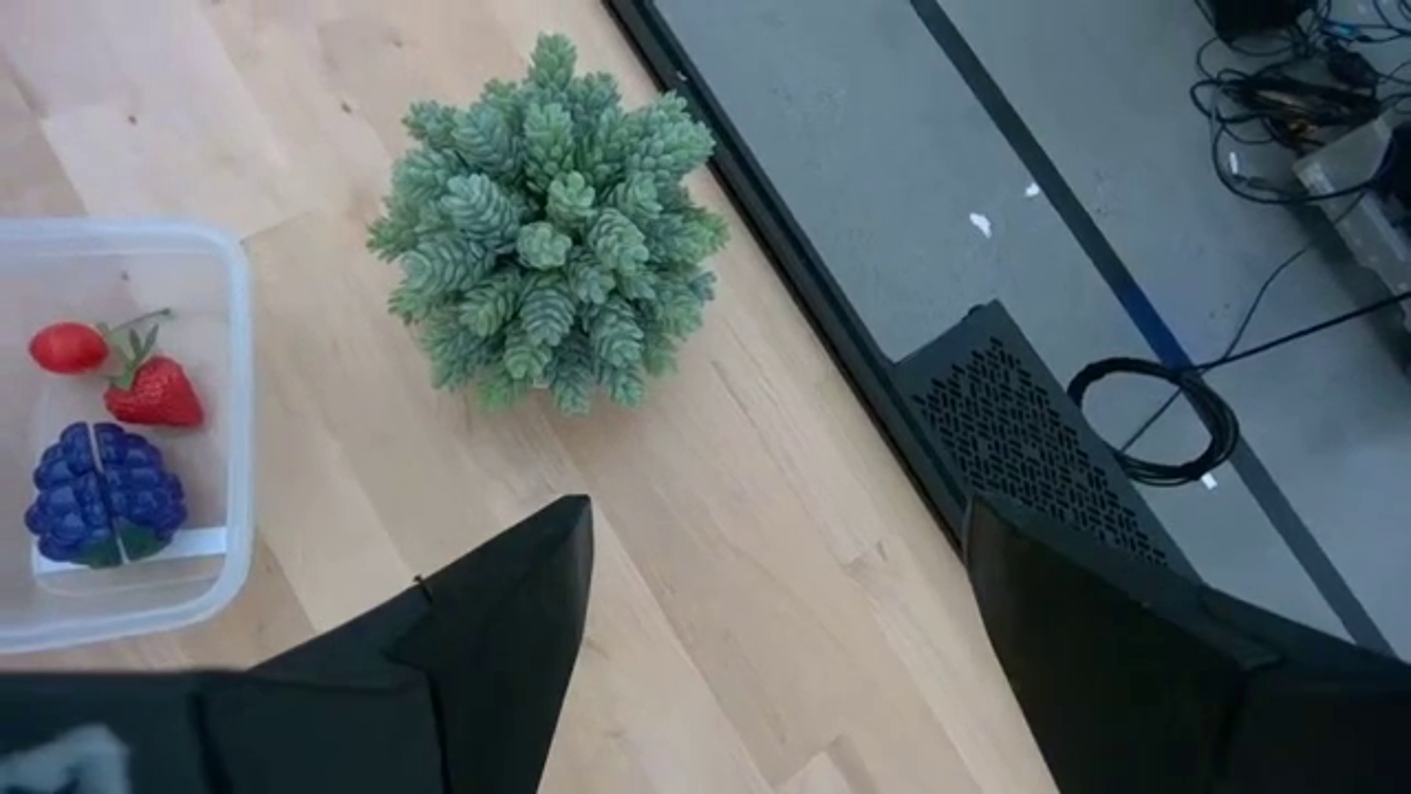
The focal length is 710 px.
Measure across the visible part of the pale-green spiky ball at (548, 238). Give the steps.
Real size ≈ 14.6 cm
Edge pixels: (493, 407), (602, 73)
Apparent size = √((602 - 493)² + (407 - 73)²) = 351 px
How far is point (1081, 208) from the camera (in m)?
1.601
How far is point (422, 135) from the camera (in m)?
0.293
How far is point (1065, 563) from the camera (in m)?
0.079
